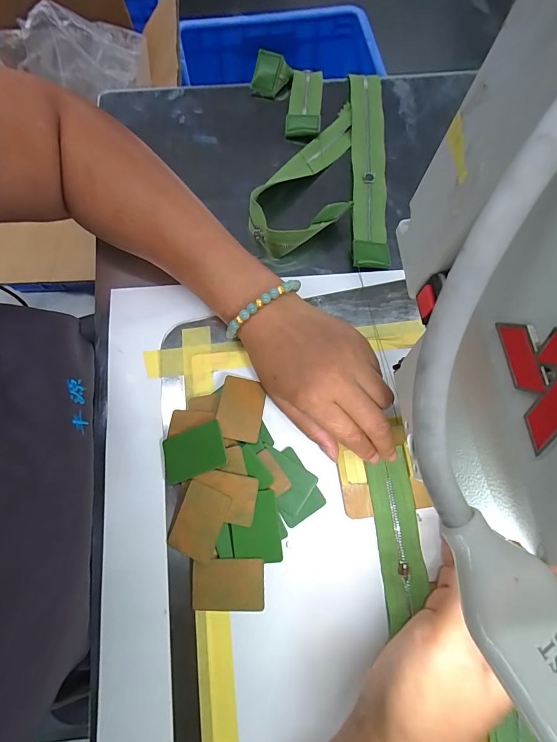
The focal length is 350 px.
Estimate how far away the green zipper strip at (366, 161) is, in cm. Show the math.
Edge pixels: (368, 75), (371, 269)
True span: about 18.9 cm
Span in the image = sqrt((371 - 368)^2 + (269 - 75)^2) = 194 px
Distance from the camera = focal length * true span / span in the image = 350 * 18.9 / 194 = 34.1 cm
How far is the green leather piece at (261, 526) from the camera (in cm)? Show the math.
Edge pixels: (266, 490), (266, 563)
True span: about 5.4 cm
Span in the image = 563 - 490 = 73 px
Distance from the camera = focal length * true span / span in the image = 350 * 5.4 / 73 = 25.9 cm
